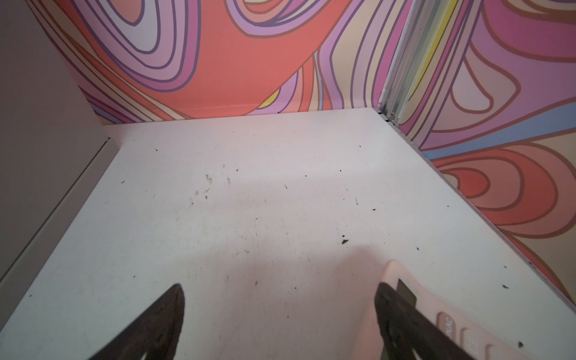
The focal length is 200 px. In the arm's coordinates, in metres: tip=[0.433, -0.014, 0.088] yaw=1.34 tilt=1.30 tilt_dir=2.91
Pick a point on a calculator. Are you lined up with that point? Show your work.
Calculator: pixel (478, 343)
Going straight down, the gripper lands at: (275, 339)
Gap right in the image ~ 0.129 m
Gap up in the image ~ -0.008 m
Image right, in the arm's axes = (cos(yaw), sin(yaw)) = (cos(1.34), sin(1.34)) = (0.229, 0.973)
Image up, in the arm's axes = (-sin(yaw), cos(yaw)) = (-0.973, 0.229)
Move = gap right * image right + gap up * image up = 0.129 * (0.229, 0.973) + (-0.008) * (-0.973, 0.229) = (0.037, 0.124) m
New position = tip + move = (0.433, -0.014) + (0.037, 0.124) = (0.470, 0.110) m
Distance to move = sqrt(0.037**2 + 0.124**2) = 0.129 m
Lined up (within 0.02 m)? 0.129 >= 0.02, so no
